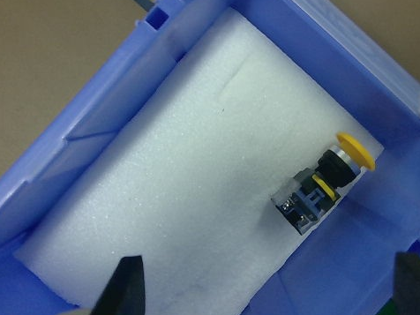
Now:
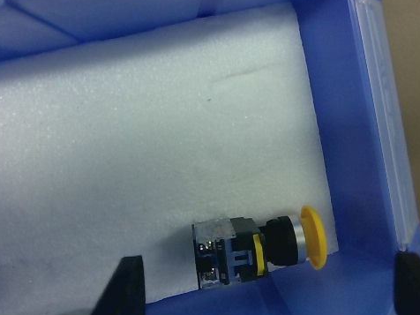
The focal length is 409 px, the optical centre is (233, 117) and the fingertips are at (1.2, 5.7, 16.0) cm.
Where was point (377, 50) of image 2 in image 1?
out of view
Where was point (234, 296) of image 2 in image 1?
[330, 226]
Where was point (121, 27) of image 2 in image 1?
[135, 104]
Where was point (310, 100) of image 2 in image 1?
[289, 61]
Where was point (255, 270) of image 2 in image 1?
[329, 198]
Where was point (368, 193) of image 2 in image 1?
[373, 96]
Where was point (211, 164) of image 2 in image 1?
[255, 150]
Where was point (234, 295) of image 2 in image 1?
[329, 225]
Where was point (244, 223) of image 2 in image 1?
[304, 173]
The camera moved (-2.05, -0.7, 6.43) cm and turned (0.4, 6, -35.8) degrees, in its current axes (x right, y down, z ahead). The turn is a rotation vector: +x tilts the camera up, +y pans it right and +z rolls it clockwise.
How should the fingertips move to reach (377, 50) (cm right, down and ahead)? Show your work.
Same point in image 1: out of view, so can't triangulate
Depth by eye ≈ 23.8 cm
Right of the camera = (x - centre x) · depth / focal length = (377 - 233) · 23.8 / 409 = 8.4 cm
Down from the camera = (y - centre y) · depth / focal length = (50 - 117) · 23.8 / 409 = -3.9 cm
Offset = (right, down, depth) - fingertips = (8.4, -3.9, 23.8) - (1.2, 5.7, 16.0) = (7.2, -9.6, 7.8) cm
Would the fingertips close on that exact spot? no
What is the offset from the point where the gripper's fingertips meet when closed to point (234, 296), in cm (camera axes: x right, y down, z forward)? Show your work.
Same point in image 1: (330, 226)
Lens distortion: small
Corrected for the turn = (330, 226) rotated by (-0.4, -6, 35.8) degrees = (207, 251)
Shift in y = 251 - 296 = -45 px
Pixels from centre = 251 - 117 = 134 px
Depth = (focal length · move down - pixels from centre · move ahead) / shift = (409 · (-0.7) - 134 · 6.43) / (-45) = (-286.3 - 861.62) / (-45) = -1147.92 / (-45) = 25.5 cm
Right of the camera = (x - centre x) · depth / focal length = (234 - 233) · 25.5 / 409 = 0.1 cm
Down from the camera = (y - centre y) · depth / focal length = (296 - 117) · 25.5 / 409 = 11.2 cm
Offset = (right, down, depth) - fingertips = (0.1, 11.2, 25.5) - (1.2, 5.7, 16.0) = (-1.1, 5.5, 9.5) cm
Would the fingertips close on that exact spot? no
